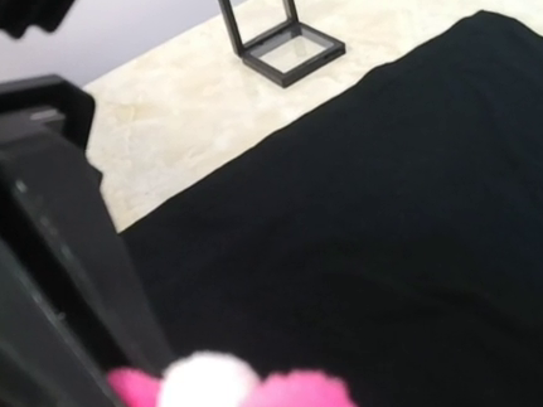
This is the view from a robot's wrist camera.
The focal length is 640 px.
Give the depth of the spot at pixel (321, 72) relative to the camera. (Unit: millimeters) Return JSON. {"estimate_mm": 547}
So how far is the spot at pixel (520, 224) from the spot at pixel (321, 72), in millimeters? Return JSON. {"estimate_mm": 236}
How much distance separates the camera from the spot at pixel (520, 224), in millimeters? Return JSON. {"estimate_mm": 377}
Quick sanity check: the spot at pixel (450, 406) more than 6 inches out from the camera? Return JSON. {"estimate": true}
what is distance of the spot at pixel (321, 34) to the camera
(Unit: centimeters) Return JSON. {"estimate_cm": 58.1}
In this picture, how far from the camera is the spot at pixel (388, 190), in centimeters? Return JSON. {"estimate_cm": 42.3}
